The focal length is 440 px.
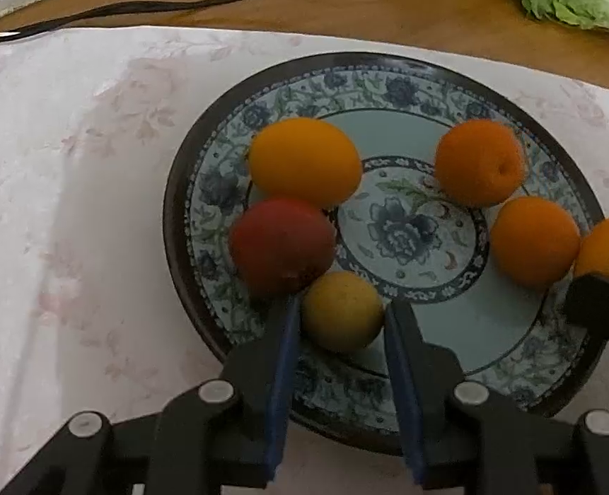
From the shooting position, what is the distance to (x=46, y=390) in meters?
0.118

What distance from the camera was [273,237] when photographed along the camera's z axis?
12.5 centimetres

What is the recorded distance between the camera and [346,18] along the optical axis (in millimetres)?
257

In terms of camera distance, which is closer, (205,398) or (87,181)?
(205,398)

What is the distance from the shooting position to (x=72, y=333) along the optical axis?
130mm

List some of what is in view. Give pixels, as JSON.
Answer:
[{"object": "plate", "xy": [496, 112]}]

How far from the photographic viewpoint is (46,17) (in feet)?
0.777

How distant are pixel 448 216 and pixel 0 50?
0.279 meters

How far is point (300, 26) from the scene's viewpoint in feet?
0.804

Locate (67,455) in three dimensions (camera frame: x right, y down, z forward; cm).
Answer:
(-4.3, 3.8, 6.3)

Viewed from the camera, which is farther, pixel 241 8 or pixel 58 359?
pixel 241 8

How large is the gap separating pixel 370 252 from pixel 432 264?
2.3cm

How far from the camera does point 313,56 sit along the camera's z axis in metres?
0.187

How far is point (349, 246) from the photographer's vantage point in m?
0.155

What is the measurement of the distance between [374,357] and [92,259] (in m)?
0.103

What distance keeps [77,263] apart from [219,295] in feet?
0.190

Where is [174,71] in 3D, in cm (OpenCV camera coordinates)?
(-6.8, -8.8, 20.3)
